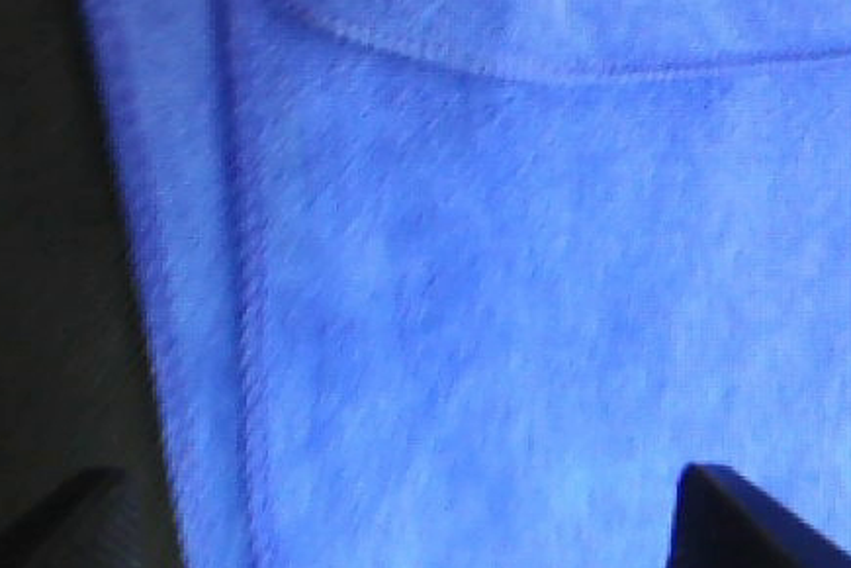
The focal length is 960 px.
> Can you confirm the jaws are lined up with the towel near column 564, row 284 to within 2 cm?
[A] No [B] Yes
A
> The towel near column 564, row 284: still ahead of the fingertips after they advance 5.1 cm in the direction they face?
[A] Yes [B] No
A
